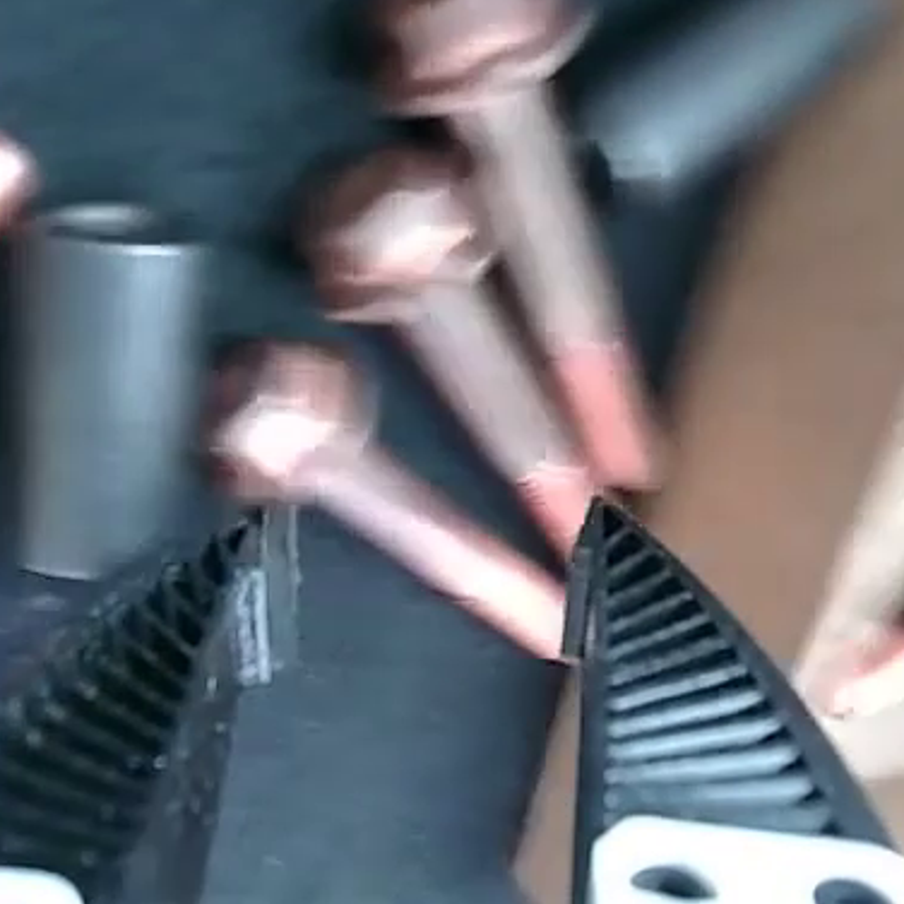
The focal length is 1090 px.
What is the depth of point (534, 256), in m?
0.160
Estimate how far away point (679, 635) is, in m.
0.104
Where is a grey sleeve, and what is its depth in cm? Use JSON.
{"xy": [104, 385], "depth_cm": 14.1}
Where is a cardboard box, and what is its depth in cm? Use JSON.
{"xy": [825, 337], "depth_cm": 16.7}
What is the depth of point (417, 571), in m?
0.189
